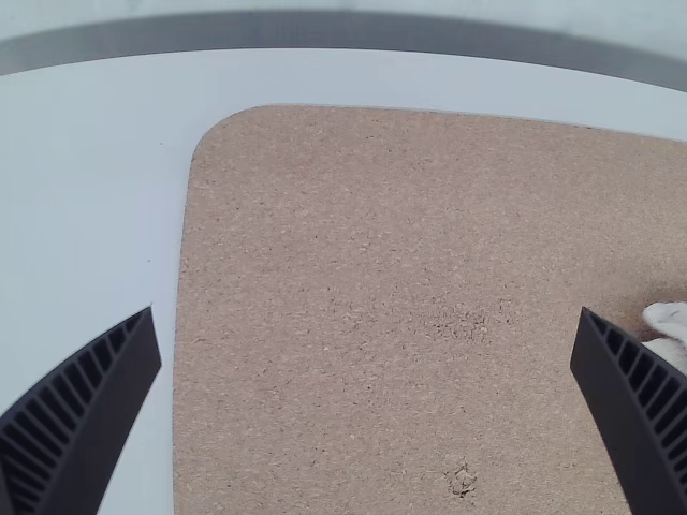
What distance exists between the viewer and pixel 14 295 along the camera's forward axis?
0.24 metres

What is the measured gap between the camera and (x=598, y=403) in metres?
0.12

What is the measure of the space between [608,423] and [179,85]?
10.85 inches

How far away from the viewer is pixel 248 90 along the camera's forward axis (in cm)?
29.9

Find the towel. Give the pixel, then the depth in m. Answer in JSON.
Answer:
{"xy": [668, 320], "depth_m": 0.262}

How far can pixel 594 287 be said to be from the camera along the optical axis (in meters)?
0.28

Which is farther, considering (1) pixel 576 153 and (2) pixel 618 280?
(1) pixel 576 153

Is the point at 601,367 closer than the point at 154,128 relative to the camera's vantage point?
Yes

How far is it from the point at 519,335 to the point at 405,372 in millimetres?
56

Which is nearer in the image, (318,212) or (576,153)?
(318,212)

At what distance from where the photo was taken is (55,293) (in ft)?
0.80

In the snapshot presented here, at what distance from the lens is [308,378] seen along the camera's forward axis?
243mm

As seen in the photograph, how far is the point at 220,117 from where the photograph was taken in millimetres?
290

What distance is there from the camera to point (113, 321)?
242 millimetres

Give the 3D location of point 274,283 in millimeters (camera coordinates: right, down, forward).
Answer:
(-42, 7, 257)

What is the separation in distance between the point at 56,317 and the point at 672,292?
1.030 feet

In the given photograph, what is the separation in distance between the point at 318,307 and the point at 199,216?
0.07 metres

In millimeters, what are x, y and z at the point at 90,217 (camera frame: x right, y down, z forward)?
(-137, -25, 260)
